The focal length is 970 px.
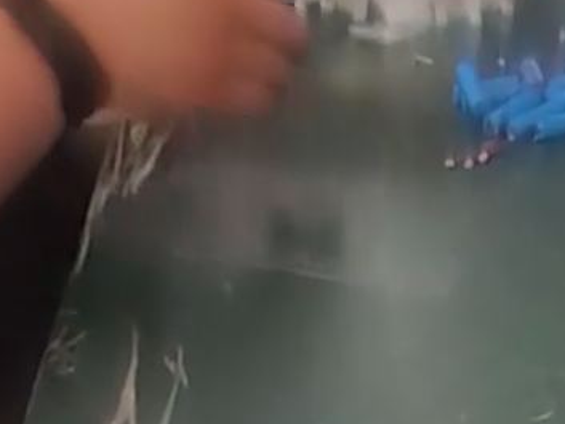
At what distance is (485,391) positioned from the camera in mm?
425

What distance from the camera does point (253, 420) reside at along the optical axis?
444 millimetres

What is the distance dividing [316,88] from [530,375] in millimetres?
524

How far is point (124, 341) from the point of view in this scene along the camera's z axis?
52.0cm

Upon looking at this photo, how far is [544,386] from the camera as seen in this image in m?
0.418

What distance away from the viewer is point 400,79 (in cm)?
82.4

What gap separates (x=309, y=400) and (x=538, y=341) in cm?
11.2

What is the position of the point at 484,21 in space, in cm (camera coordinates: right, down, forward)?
(16.3, -15.5, 79.3)

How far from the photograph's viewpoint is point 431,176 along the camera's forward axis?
62.8 centimetres

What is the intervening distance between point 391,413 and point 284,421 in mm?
48

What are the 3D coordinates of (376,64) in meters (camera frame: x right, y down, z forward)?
(0.081, -0.123, 0.838)

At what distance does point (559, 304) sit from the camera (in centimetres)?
47.4

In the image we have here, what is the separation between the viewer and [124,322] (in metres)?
0.537

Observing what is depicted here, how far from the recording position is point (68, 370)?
0.497 m

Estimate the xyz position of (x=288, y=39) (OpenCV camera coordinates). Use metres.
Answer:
(0.006, -0.099, 0.593)
